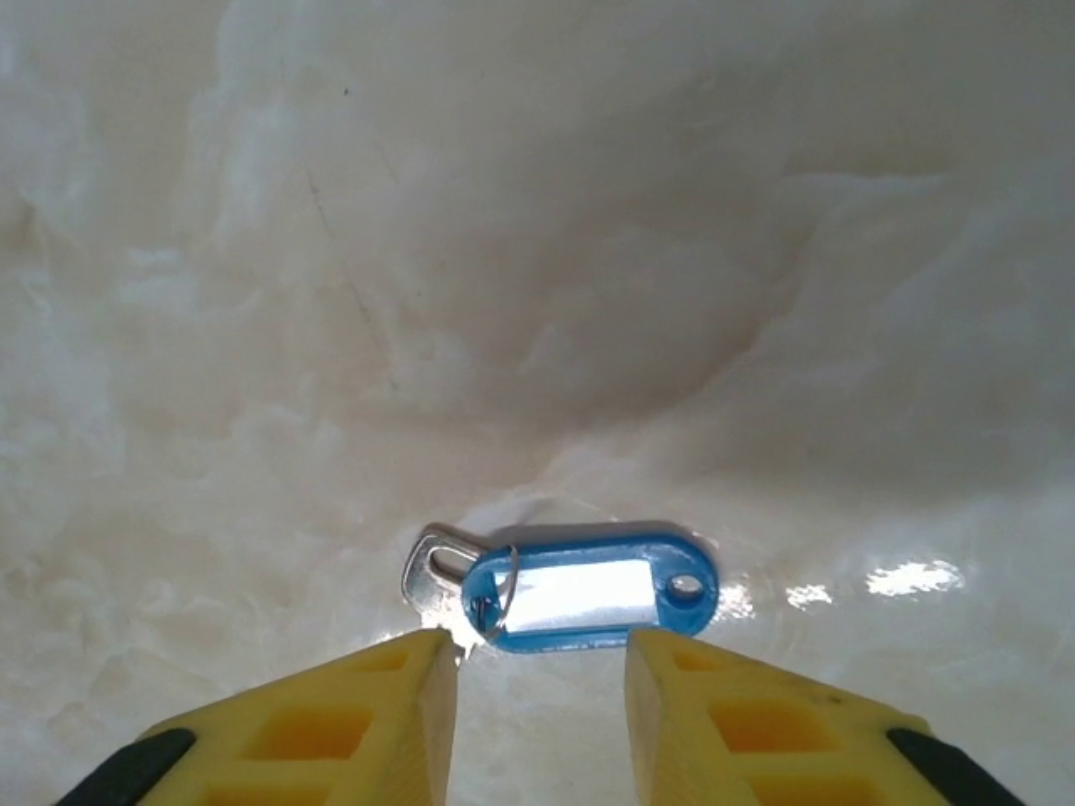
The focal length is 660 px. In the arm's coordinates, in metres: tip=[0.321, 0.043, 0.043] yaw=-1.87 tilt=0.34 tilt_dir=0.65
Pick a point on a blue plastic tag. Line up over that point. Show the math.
Blue plastic tag: at (588, 591)
Where the gripper would land: (590, 554)
Gap right in the image: about -0.001 m
Gap up in the image: about -0.008 m
Image right, in the arm's axes = (cos(yaw), sin(yaw)) = (cos(-1.87), sin(-1.87)) = (-0.295, -0.956)
Image up, in the arm's axes = (-sin(yaw), cos(yaw)) = (0.956, -0.295)
Move = gap right * image right + gap up * image up = -0.001 * (-0.295, -0.956) + (-0.008) * (0.956, -0.295) = (-0.007, 0.003) m
New position = tip + move = (0.321, 0.043) + (-0.007, 0.003) = (0.314, 0.046) m
Distance to move = sqrt((-0.007)^2 + 0.003^2) = 0.008 m
Already lined up (within 0.02 m)? 0.008 < 0.02, so yes
